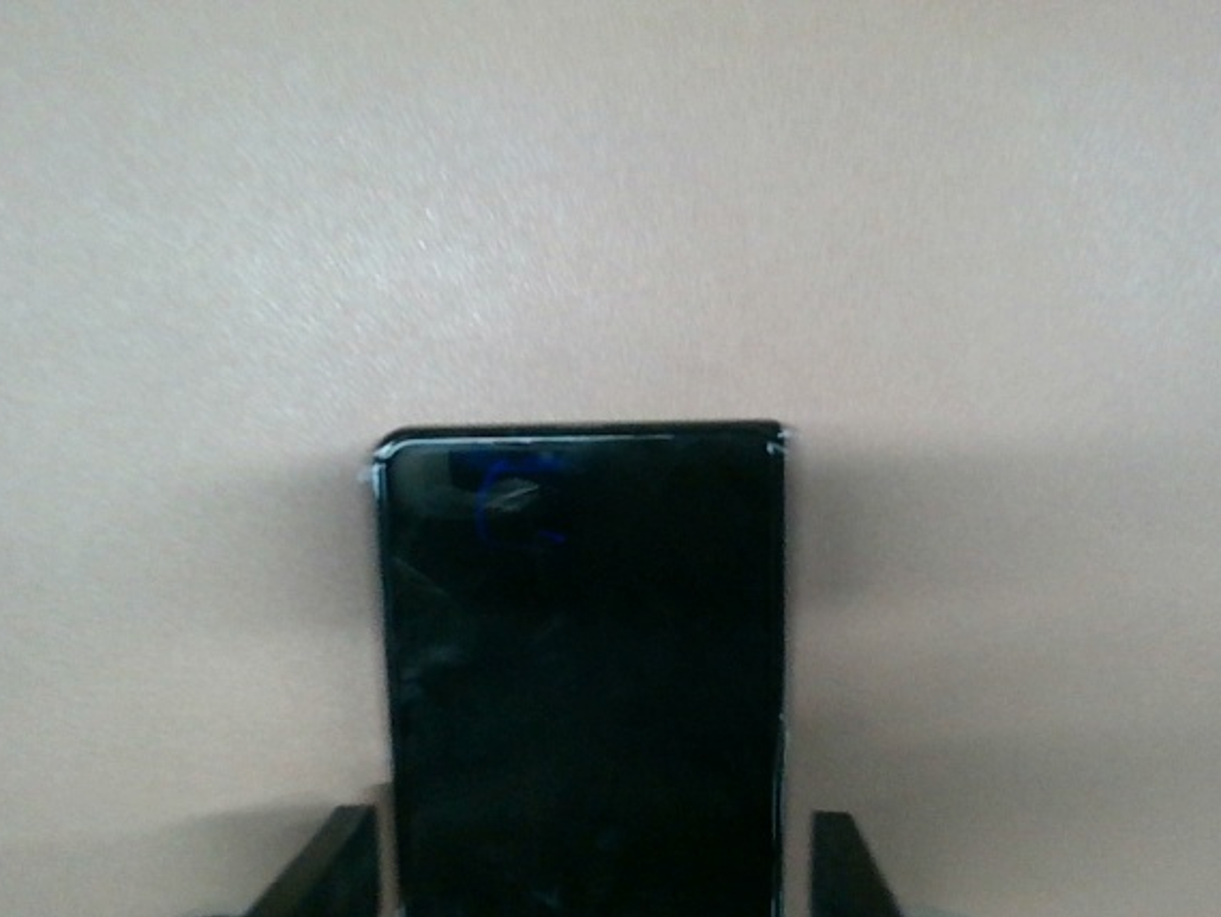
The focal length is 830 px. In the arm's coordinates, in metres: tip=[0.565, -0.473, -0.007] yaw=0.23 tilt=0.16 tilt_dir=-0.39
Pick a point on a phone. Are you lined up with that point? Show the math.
Phone: pixel (585, 577)
Going straight down, the gripper lands at: (595, 837)
Gap right in the image ≈ -0.002 m
Gap up in the image ≈ 0.061 m
Image right, in the arm's axes = (cos(yaw), sin(yaw)) = (cos(0.23), sin(0.23)) = (0.974, 0.228)
Image up, in the arm's axes = (-sin(yaw), cos(yaw)) = (-0.228, 0.974)
Move = gap right × image right + gap up × image up = -0.002 × (0.974, 0.228) + 0.061 × (-0.228, 0.974) = (-0.016, 0.059) m
Goal = tip + move = (0.565, -0.473) + (-0.016, 0.059) = (0.549, -0.414) m
Distance to move = √((-0.016)² + 0.059²) = 0.061 m
Lined up (within 0.02 m)? 0.061 ≥ 0.02, so no
